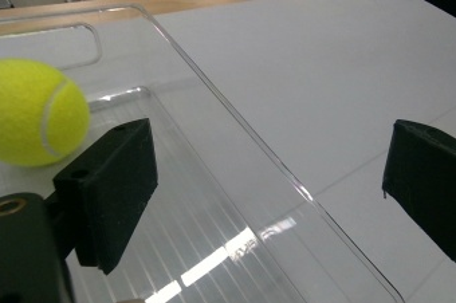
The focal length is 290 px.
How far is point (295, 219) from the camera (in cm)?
21.0
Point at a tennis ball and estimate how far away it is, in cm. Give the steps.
Position in the image: (27, 105)
Endpoints: (28, 61), (28, 165)
Size in pixels = 165 - 61 = 104 px
True size: about 6.2 cm
Distance = focal length * true size / size in pixels = 290 * 6.2 / 104 = 17.3 cm
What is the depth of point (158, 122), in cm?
24.7
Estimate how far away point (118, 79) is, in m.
0.271
